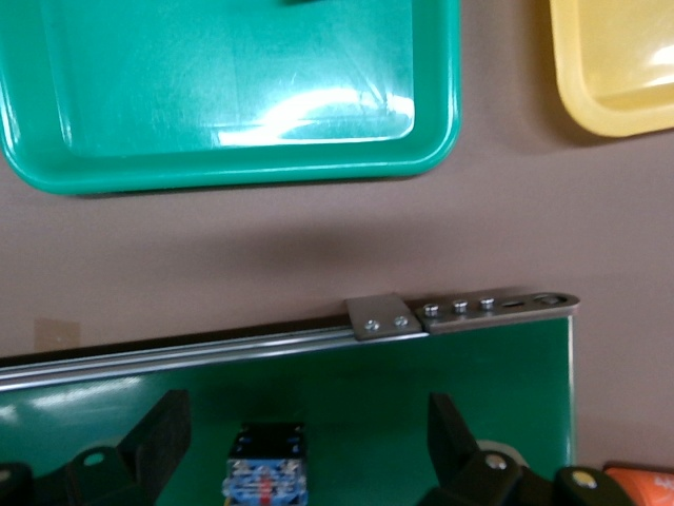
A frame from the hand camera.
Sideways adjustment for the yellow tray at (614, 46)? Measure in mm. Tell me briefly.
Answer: Best guess: 176 millimeters right.
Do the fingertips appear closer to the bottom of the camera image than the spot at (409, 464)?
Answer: No.
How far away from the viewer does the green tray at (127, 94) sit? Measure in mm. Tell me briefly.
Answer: I'd say 240 millimeters.
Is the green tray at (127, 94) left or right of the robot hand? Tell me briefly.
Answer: I'm going with left.
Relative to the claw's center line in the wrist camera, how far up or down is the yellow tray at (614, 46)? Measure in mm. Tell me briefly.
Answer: Should be 174 millimeters up.
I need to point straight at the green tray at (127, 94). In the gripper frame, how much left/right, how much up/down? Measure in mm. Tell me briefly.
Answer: You'd move 114 millimeters left and 145 millimeters up.
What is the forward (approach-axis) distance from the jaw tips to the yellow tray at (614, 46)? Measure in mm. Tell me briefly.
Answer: Still 97 millimeters.
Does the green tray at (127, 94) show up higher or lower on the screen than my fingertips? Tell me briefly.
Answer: The green tray at (127, 94) is higher in the photo.
